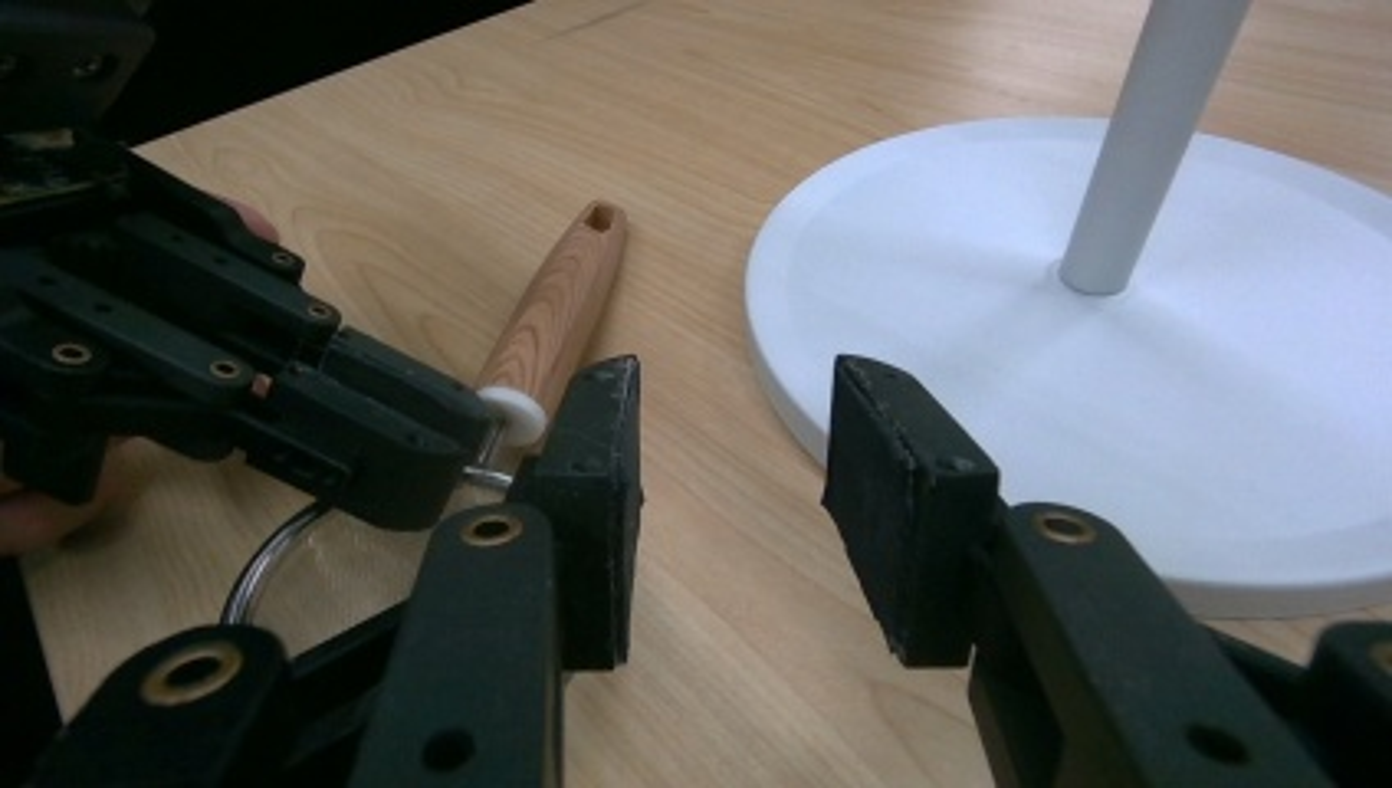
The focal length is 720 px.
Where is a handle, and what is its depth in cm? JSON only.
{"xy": [533, 359], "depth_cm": 19.1}
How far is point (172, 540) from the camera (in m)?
0.186
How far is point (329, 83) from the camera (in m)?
0.419
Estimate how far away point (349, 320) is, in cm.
24.9
